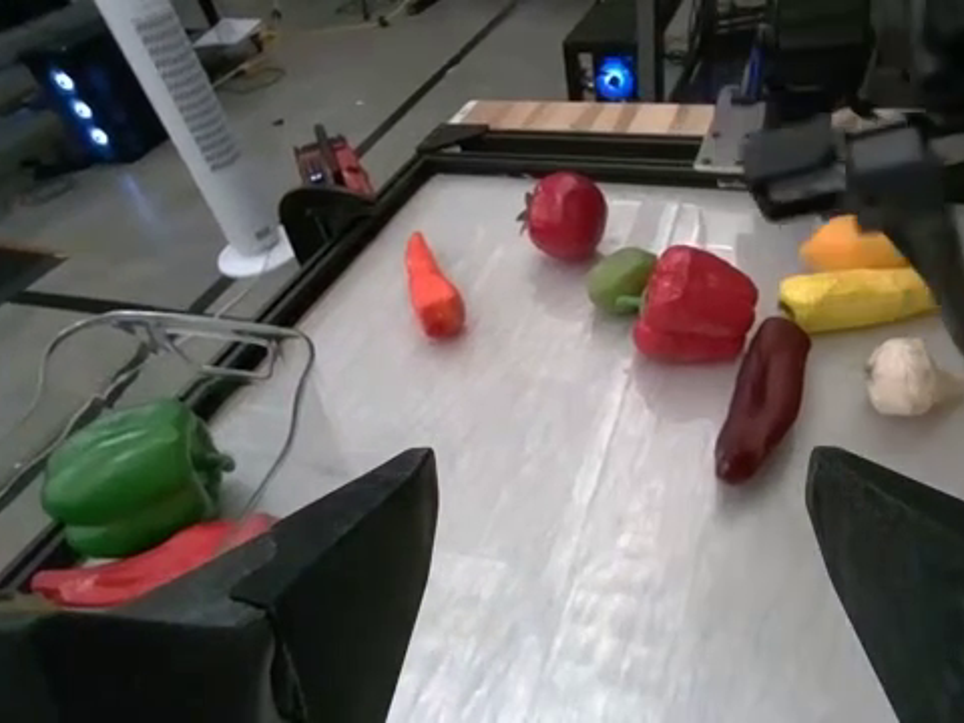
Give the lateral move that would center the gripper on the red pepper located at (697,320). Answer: Right: 7.4 cm.
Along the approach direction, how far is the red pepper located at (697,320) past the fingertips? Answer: 29.9 cm.
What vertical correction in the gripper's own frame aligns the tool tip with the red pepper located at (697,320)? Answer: Down: 5.7 cm.
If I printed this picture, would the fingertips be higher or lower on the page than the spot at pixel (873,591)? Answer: Higher.
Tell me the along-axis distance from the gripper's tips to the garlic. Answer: 24.5 cm.
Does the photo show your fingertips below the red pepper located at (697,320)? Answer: Yes.
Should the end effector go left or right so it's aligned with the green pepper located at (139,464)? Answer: Left.
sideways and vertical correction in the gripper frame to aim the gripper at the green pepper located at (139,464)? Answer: Left: 23.4 cm and down: 10.9 cm.
